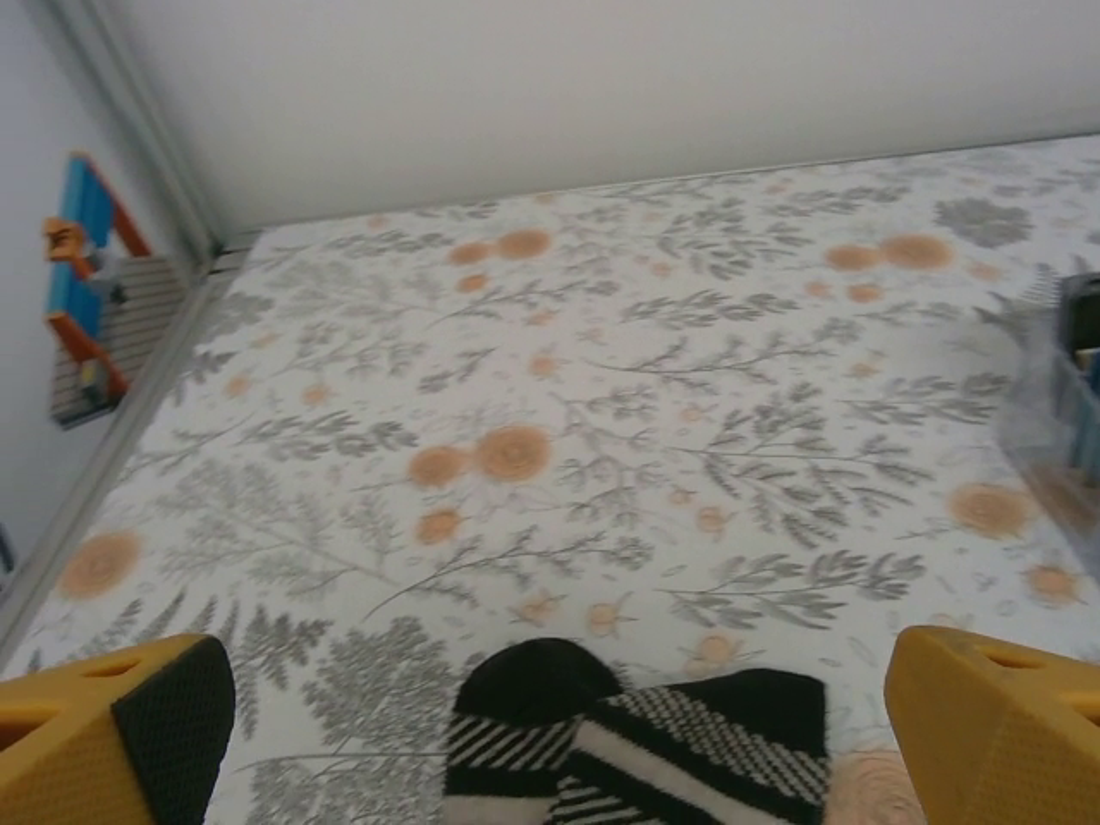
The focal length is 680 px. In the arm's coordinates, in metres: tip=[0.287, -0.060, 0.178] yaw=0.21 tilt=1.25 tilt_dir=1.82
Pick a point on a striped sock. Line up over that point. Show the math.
Striped sock: at (636, 748)
Spot straight below the gripper: below the image
Offset right in the image ≈ 0.009 m
Offset up in the image ≈ 0.043 m
Image right, in the arm's axes = (cos(yaw), sin(yaw)) = (cos(0.21), sin(0.21)) = (0.978, 0.208)
Image up, in the arm's axes = (-sin(yaw), cos(yaw)) = (-0.208, 0.978)
Move = offset right × image right + offset up × image up = 0.009 × (0.978, 0.208) + 0.043 × (-0.208, 0.978) = (0.000, 0.044) m
Goal = tip + move = (0.287, -0.060) + (0.000, 0.044) = (0.287, -0.016) m
Length of the move = √(0.000² + 0.044²) = 0.044 m
Lined up to begin with (within 0.02 m)? 0.044 ≥ 0.02, so no
